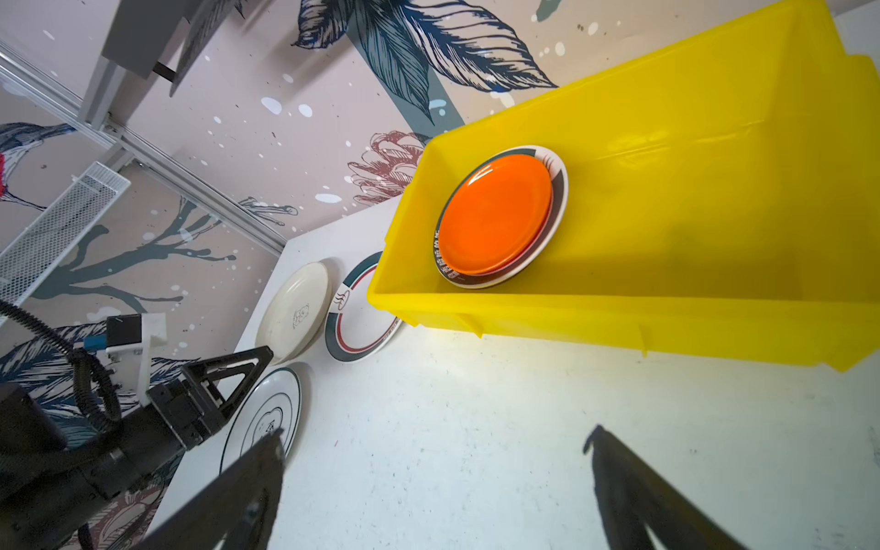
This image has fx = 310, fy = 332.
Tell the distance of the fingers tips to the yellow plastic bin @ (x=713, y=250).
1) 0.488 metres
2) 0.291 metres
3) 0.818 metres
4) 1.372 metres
2)
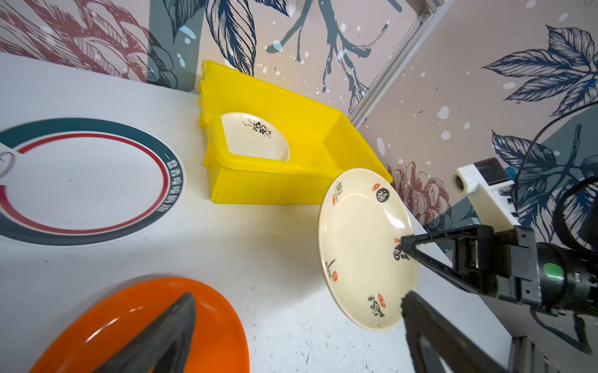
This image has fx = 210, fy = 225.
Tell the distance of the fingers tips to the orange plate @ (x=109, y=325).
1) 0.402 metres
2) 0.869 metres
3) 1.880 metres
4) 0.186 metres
4)
